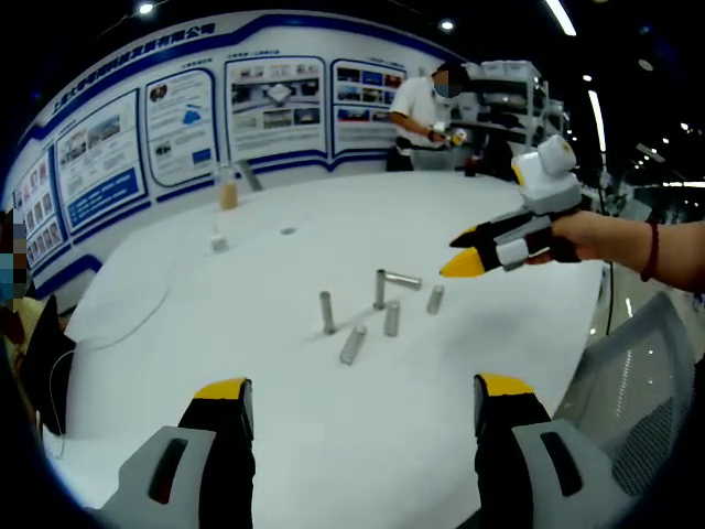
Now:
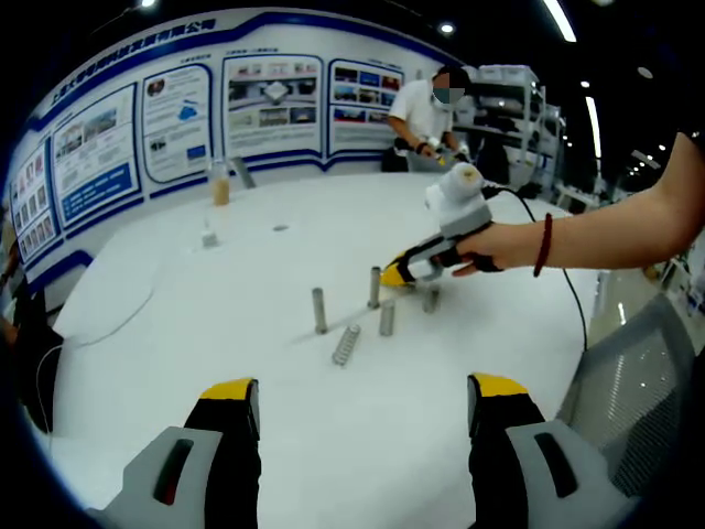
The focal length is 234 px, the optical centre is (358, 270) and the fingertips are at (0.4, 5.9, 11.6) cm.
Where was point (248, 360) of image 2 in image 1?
[255, 361]
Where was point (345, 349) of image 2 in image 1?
[352, 349]
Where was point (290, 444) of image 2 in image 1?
[295, 442]
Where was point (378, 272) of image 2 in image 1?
[383, 275]
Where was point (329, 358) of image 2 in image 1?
[337, 358]
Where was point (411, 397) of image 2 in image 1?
[416, 395]
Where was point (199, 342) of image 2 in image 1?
[210, 344]
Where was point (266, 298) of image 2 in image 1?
[274, 300]
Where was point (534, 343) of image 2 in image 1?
[539, 341]
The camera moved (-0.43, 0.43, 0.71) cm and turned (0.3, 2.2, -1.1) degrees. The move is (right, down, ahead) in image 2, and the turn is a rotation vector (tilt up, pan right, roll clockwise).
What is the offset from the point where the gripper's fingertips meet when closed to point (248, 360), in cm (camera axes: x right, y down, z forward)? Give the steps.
Match in image 1: (255, 361)
Lens distortion: too large to triangulate
Depth ≈ 22.1 cm
Right of the camera ≈ -12.0 cm
Down from the camera ≈ 9.9 cm
Offset = (right, down, depth) − fingertips = (-12.0, 9.9, 22.1) − (0.4, 5.9, 11.6) = (-12.4, 4.0, 10.5) cm
Would closing now pinch that exact spot? no
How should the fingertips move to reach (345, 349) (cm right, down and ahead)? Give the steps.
Match in image 1: (352, 349)
Lens distortion: small
Without the rotation = (352, 349) rotated by (-0.3, -2.2, 1.1) degrees = (341, 350)
Disparity in x = 341 − 345 = -4 px, too small to triangulate
Depth ≈ 24.0 cm
Right of the camera ≈ -1.4 cm
Down from the camera ≈ 8.4 cm
Offset = (right, down, depth) − fingertips = (-1.4, 8.4, 24.0) − (0.4, 5.9, 11.6) = (-1.8, 2.5, 12.4) cm
Would closing now pinch that exact spot? no
